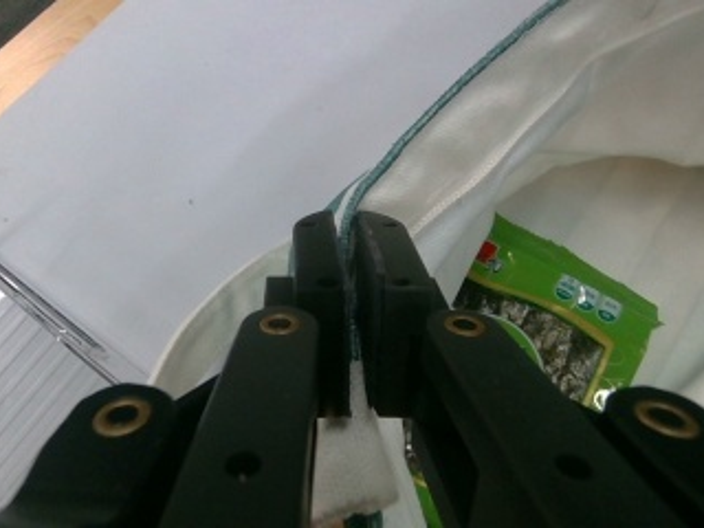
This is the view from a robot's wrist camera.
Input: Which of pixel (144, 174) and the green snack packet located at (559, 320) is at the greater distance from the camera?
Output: Pixel (144, 174)
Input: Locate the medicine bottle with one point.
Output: No medicine bottle visible
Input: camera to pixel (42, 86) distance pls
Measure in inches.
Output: 10.7 inches
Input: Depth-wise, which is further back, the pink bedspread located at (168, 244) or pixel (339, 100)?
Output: Not found
